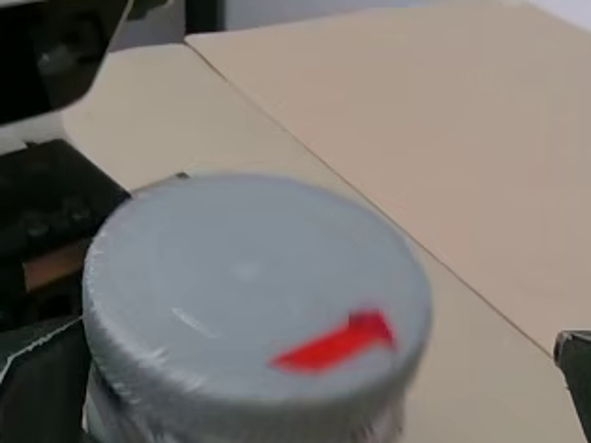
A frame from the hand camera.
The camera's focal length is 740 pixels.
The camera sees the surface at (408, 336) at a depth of 0.095 m.
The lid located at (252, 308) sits 0.094 m from the camera.
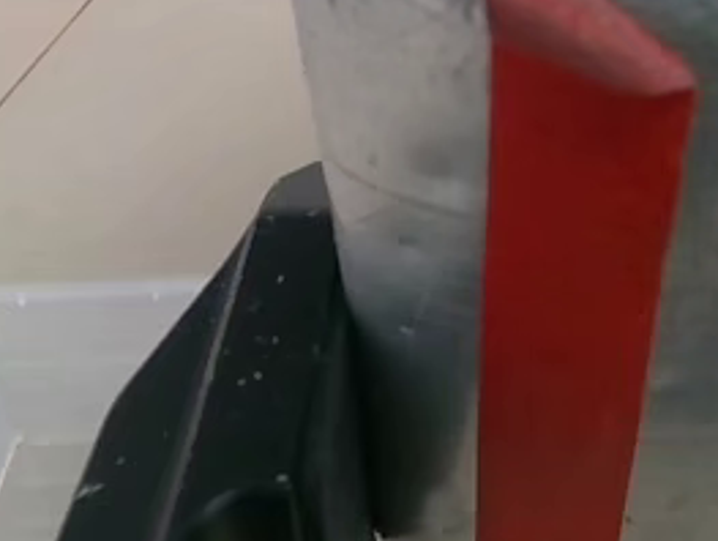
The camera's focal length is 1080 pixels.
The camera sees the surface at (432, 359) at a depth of 0.068 m.
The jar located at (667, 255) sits 0.056 m from the camera.
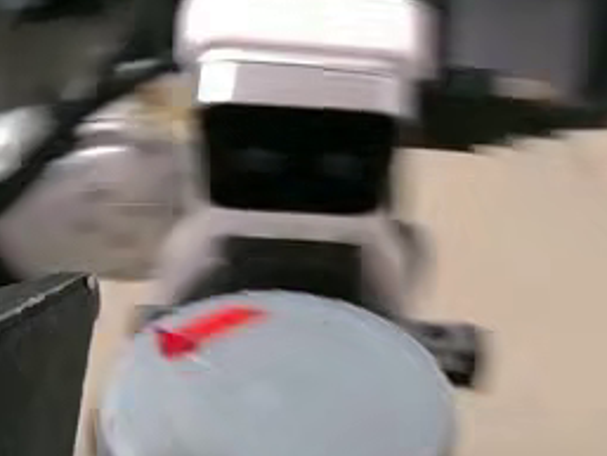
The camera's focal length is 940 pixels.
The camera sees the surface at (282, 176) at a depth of 0.192 m.
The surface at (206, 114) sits 0.181 m from the camera.
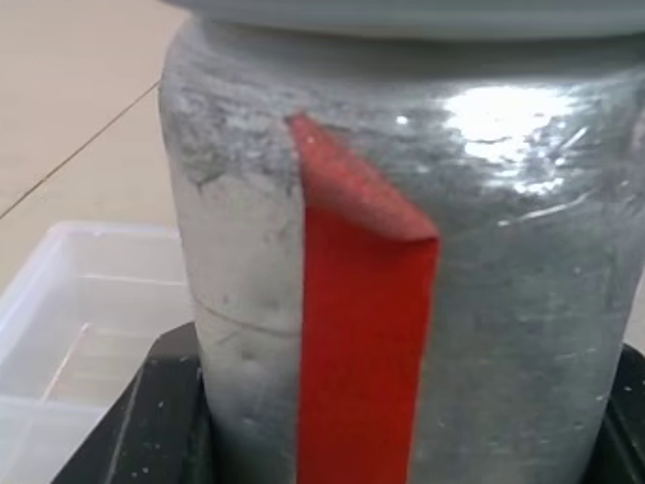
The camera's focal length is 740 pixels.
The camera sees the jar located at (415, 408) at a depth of 0.059 m.
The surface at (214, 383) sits 0.069 m from the camera.
